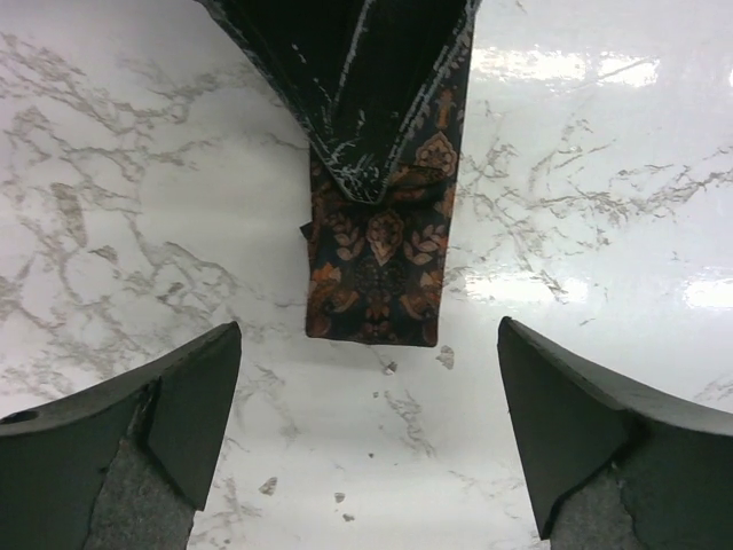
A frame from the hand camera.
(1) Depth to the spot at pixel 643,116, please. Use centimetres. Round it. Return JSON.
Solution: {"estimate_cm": 18}
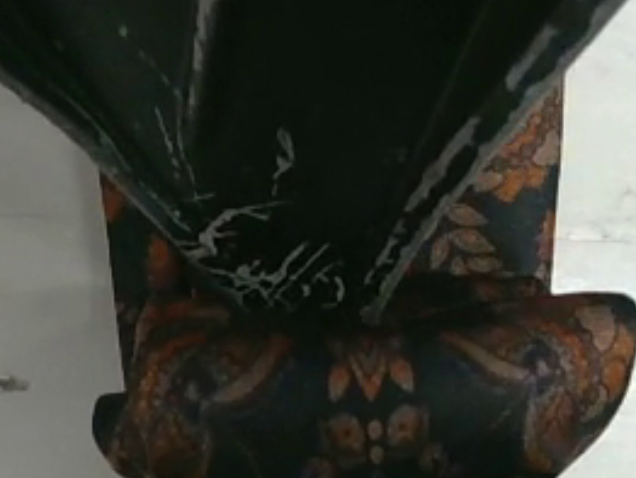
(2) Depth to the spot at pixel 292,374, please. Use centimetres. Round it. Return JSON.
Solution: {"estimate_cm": 11}
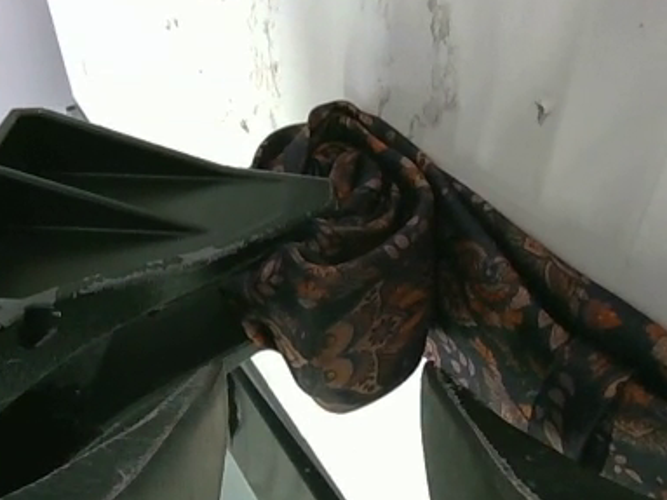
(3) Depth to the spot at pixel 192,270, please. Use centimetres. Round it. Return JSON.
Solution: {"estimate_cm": 15}
